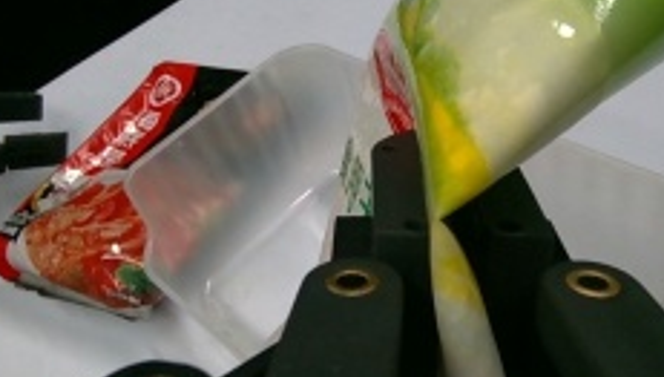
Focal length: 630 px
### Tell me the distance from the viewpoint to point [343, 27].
roughly 51.6 cm

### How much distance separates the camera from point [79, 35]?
roughly 113.6 cm

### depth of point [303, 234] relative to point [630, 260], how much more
roughly 12.4 cm

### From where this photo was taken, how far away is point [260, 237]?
roughly 37.9 cm

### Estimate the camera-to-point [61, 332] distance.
roughly 37.8 cm

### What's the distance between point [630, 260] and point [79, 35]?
roughly 109.6 cm

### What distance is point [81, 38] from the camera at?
roughly 114.1 cm

